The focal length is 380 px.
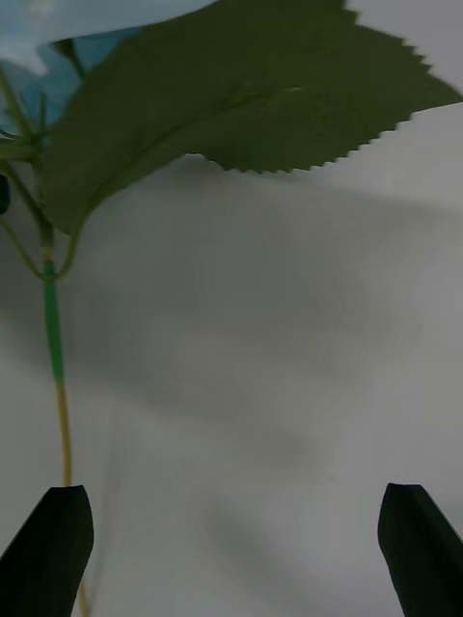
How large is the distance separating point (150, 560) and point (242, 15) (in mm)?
231

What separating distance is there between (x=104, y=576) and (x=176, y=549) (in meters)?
0.045

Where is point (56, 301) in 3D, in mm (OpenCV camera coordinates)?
(-81, -4, 179)

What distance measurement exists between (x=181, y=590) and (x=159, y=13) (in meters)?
0.248

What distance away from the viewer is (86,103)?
0.524ft

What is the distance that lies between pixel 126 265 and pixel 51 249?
1.64 inches

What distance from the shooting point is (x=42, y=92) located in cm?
17.3

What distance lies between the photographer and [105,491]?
0.583 feet

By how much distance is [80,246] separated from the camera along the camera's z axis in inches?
6.82

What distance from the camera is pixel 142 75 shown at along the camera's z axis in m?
0.151

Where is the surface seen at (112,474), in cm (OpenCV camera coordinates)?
(-5.3, 7.7, 17.6)

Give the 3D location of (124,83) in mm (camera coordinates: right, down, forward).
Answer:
(-42, -93, 154)

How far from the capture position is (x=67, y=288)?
17.7cm

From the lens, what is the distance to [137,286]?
0.165 meters

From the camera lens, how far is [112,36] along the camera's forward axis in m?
0.160

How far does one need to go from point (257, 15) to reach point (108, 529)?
0.746 feet

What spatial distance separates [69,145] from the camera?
0.544 feet

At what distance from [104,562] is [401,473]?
14.5 centimetres
